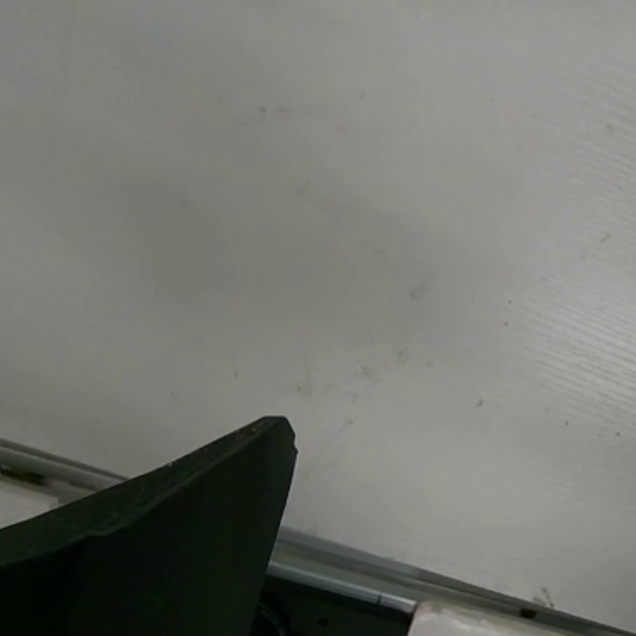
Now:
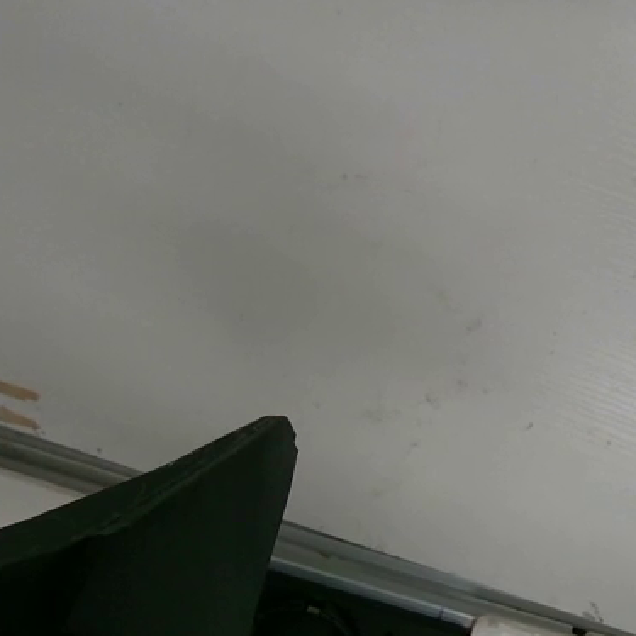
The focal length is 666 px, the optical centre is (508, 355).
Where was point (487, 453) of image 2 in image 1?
[431, 432]
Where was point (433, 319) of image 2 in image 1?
[370, 282]
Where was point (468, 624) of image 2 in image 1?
[410, 610]
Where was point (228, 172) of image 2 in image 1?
[118, 96]
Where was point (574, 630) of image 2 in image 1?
[522, 612]
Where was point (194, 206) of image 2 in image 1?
[77, 137]
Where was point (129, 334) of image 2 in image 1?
[6, 290]
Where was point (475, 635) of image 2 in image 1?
[417, 620]
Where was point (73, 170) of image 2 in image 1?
out of view
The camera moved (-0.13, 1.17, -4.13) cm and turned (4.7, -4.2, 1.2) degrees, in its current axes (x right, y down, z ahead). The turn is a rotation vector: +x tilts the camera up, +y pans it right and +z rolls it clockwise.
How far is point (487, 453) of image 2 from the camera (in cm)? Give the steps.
Same point in image 1: (431, 432)
Lens distortion: small
Corrected for the turn = (431, 432) rotated by (-4.7, 4.2, -1.2) degrees = (482, 489)
Parallax in y = 489 − 453 = 36 px
Pixels from centre = 489 − 355 = 134 px
Depth = (focal length × move down − pixels from centre × move ahead) / parallax = (666 × 1.17 − 134 × (-4.13)) / 36 = (779.22 − (-553.42)) / 36 = 1332.64 / 36 = 37.0 cm
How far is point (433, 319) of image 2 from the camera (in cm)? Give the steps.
Same point in image 1: (370, 282)
Lens distortion: small
Corrected for the turn = (370, 282) rotated by (-4.7, 4.2, -1.2) degrees = (420, 340)
Parallax in y = 340 − 319 = 21 px
Pixels from centre = 340 − 355 = -15 px
Depth = (focal length × move down − pixels from centre × move ahead) / parallax = (666 × 1.17 − (-15) × (-4.13)) / 21 = (779.22 − 61.95) / 21 = 717.27 / 21 = 34.2 cm
